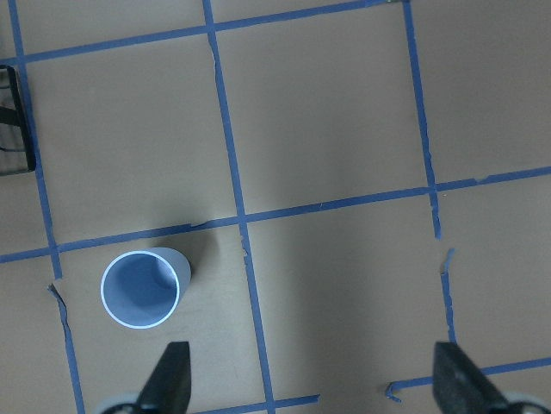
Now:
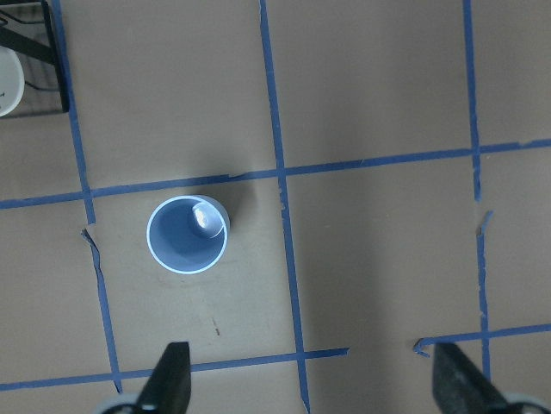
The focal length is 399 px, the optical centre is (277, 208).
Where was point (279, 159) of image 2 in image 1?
[239, 207]
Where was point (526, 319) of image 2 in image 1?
[499, 357]
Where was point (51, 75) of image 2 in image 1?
[17, 136]
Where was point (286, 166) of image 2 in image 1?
[246, 212]
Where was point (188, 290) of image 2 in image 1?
[154, 341]
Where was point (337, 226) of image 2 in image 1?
[300, 270]
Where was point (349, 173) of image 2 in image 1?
[308, 217]
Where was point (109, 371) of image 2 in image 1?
out of view
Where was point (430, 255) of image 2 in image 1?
[396, 296]
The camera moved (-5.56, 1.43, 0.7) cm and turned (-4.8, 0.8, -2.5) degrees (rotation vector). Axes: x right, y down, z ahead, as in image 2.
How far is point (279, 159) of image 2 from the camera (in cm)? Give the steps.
Match in image 1: (239, 207)
Lens distortion: small
With the camera's turn undone = (239, 207) rotated by (4.8, -0.8, 2.5) degrees = (234, 172)
Parallax in x = 234 - 279 = -45 px
Pixels from centre = 234 - 277 = -43 px
Depth = (focal length * move right - pixels from centre * move ahead) / parallax = (399 * (-5.56) - (-43) * 0.7) / (-45) = (-2218.44 - (-30.1)) / (-45) = -2188.34 / (-45) = 48.6 cm
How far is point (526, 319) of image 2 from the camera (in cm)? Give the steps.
Match in image 1: (499, 357)
Lens distortion: small
With the camera's turn undone = (499, 357) rotated by (4.8, -0.8, 2.5) degrees = (480, 328)
Parallax in x = 480 - 526 = -46 px
Pixels from centre = 480 - 277 = 203 px
Depth = (focal length * move right - pixels from centre * move ahead) / parallax = (399 * (-5.56) - 203 * 0.7) / (-46) = (-2218.44 - 142.1) / (-46) = -2360.54 / (-46) = 51.3 cm
